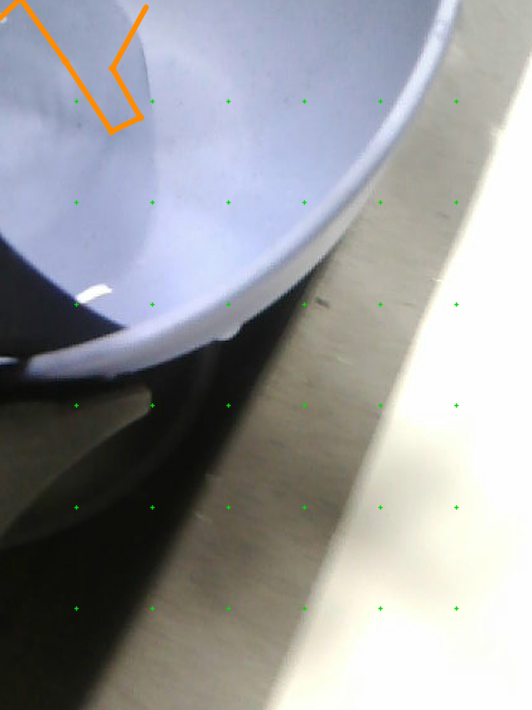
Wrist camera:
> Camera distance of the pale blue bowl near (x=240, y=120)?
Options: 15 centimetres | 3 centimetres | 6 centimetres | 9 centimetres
15 centimetres
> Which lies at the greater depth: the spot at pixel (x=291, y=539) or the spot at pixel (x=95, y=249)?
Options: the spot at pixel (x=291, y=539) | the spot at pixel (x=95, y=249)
the spot at pixel (x=291, y=539)
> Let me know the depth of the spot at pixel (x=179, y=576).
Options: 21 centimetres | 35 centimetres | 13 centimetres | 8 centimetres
35 centimetres
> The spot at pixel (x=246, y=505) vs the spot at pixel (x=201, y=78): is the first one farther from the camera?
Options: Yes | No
Yes
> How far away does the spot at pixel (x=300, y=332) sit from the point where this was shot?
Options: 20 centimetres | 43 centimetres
43 centimetres
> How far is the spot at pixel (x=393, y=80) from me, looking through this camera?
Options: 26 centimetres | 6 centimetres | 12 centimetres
12 centimetres
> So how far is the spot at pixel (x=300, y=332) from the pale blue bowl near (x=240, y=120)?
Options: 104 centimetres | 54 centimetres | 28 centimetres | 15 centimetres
28 centimetres
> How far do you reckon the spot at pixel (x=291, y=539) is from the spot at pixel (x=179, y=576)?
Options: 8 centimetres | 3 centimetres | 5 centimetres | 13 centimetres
8 centimetres
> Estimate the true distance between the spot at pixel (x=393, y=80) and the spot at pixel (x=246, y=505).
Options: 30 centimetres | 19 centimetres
30 centimetres
